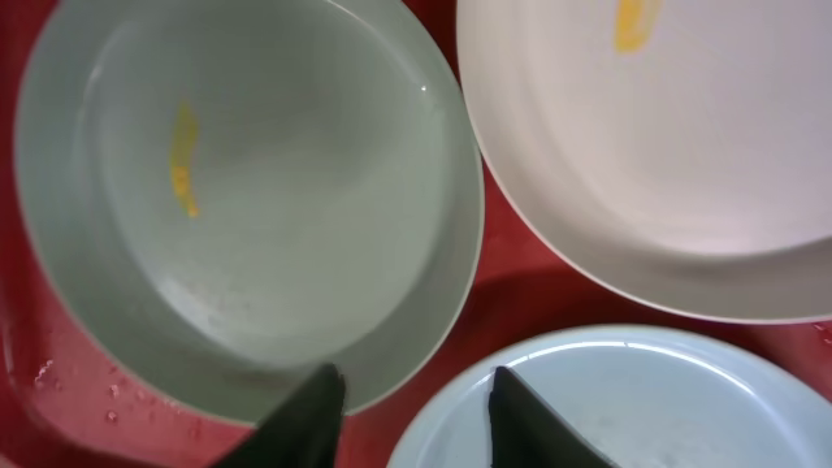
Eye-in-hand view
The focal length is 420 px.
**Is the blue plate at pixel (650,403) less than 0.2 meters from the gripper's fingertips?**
Yes.

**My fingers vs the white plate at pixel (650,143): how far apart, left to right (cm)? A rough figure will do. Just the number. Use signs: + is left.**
-8

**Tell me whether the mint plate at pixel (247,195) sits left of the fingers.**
Yes.

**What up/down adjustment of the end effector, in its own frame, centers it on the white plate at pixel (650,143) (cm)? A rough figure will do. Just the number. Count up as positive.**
4

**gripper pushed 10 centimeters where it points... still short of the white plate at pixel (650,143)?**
No.

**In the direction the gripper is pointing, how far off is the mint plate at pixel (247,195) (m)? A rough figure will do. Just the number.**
0.10

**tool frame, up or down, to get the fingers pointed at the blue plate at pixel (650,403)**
down

